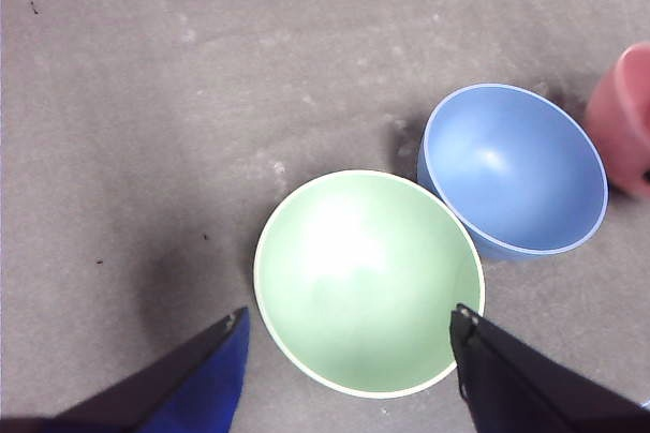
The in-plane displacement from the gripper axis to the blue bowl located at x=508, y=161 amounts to 14.3 centimeters right and 3.1 centimeters down.
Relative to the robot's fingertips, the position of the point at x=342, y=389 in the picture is lower.
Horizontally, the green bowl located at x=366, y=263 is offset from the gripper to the right.
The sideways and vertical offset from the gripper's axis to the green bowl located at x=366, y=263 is 1.2 centimeters right and 9.0 centimeters down.
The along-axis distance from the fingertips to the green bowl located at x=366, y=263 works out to 22.9 centimeters.
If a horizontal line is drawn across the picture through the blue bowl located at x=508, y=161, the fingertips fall below it.
